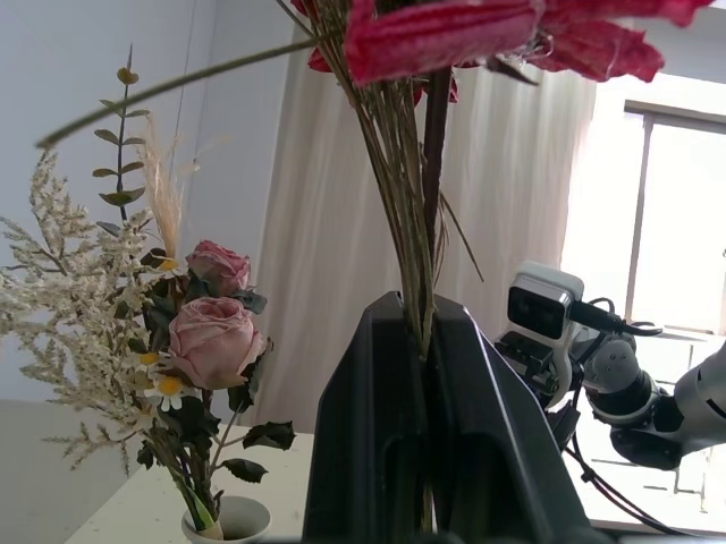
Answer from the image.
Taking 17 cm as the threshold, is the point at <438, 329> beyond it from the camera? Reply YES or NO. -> NO
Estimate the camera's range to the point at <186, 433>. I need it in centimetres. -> 21.5 cm
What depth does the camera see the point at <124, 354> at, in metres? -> 0.195 m
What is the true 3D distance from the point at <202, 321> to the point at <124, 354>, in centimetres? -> 3.7 cm
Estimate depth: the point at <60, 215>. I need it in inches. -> 8.3 in
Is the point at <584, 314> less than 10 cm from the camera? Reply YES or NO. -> NO
